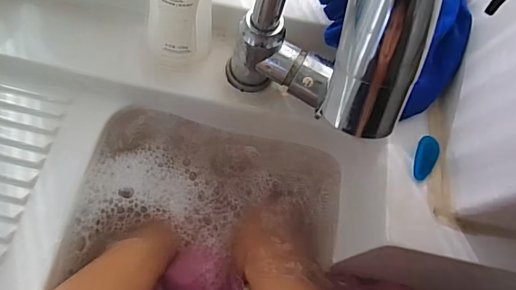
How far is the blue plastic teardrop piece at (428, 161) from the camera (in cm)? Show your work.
Edge pixels: (433, 136), (417, 182)
Actual size ≈ 4.0 cm
Size in pixels = sqrt((433 - 417)^2 + (182 - 136)^2) = 49 px
Focal length ≈ 400 px
Depth = focal length * actual size / size in pixels = 400 * 4.0 / 49 = 32.7 cm
